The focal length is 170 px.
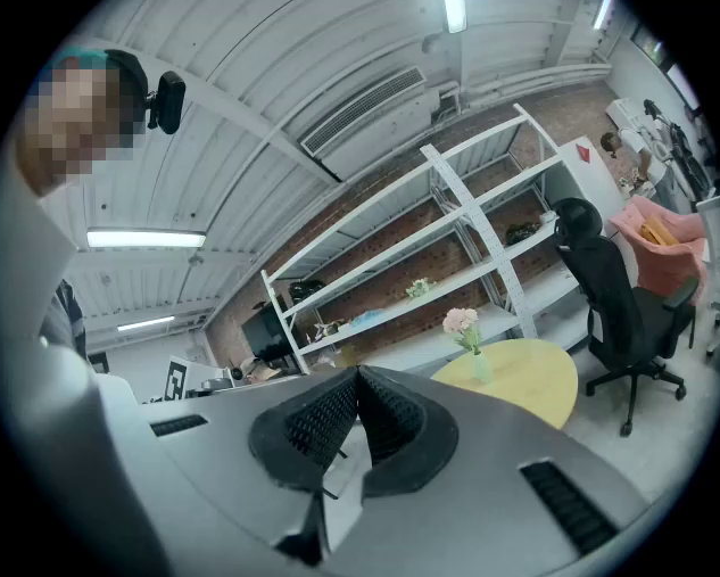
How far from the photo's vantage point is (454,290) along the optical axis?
168.3cm

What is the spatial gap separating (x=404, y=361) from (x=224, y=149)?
2.517 meters

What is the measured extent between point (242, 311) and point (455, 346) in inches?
141.40

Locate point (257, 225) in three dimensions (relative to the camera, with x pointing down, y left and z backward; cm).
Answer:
(-94.2, 155.3, -229.7)

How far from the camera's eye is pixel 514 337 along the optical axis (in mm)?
1365

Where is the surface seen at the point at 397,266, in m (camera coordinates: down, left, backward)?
(-0.242, -0.420, -1.888)

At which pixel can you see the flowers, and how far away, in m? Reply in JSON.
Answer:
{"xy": [458, 321], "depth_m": 0.554}

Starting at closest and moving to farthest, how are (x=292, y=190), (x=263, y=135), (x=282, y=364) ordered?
1. (x=263, y=135)
2. (x=292, y=190)
3. (x=282, y=364)

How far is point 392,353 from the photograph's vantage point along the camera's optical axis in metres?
1.684

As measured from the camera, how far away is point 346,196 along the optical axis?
6.750ft

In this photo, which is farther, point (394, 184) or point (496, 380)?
point (394, 184)

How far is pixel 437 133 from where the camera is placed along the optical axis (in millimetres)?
1546

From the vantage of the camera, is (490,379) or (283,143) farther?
(283,143)

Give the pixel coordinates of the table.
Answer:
[536, 385]

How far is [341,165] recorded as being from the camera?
5.275 feet

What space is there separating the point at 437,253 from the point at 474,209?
750mm

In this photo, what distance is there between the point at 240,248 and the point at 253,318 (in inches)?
48.82

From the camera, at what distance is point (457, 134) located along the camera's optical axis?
145.6 centimetres

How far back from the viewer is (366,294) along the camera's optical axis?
2.051 meters
